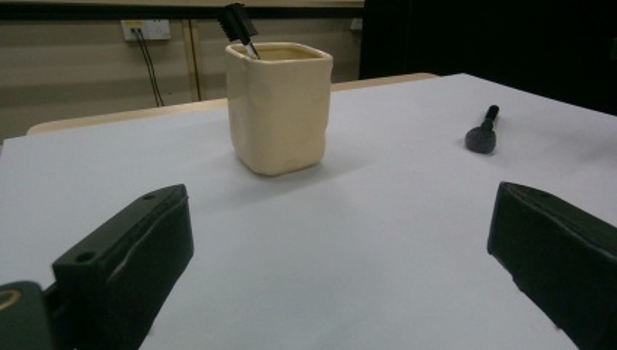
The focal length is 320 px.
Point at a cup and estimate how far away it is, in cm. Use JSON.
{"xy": [280, 107], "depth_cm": 26.6}
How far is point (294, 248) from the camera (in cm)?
22.9
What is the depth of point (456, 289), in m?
0.206
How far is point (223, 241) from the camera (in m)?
0.232
